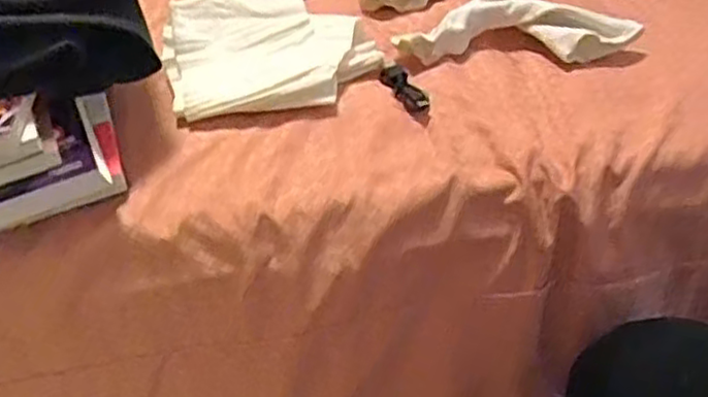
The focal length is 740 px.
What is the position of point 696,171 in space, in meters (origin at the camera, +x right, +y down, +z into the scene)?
(0.241, -0.019, 0.512)

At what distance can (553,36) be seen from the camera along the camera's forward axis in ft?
1.94

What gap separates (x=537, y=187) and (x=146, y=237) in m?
0.27

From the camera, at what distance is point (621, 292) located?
1.801 feet

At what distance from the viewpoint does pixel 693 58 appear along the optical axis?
0.59 m

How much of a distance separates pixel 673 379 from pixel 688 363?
1.5 cm

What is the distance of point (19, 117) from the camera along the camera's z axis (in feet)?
1.48

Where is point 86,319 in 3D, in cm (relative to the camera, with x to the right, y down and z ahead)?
(-18.0, 8.1, 50.5)

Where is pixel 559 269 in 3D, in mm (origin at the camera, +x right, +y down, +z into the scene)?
(149, 52, 529)

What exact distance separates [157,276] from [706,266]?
408 millimetres

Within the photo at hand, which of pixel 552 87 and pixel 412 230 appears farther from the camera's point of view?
pixel 552 87

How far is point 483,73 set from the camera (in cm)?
57.9

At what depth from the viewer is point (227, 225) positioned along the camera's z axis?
0.49m

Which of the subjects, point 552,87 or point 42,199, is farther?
point 552,87

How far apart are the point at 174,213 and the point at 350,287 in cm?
12.8

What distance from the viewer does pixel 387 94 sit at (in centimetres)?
55.4

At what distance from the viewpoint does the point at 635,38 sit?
577mm

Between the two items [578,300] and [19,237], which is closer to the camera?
[19,237]

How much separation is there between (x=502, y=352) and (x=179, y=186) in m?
0.27

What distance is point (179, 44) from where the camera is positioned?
22.37 inches

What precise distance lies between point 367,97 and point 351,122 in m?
0.03
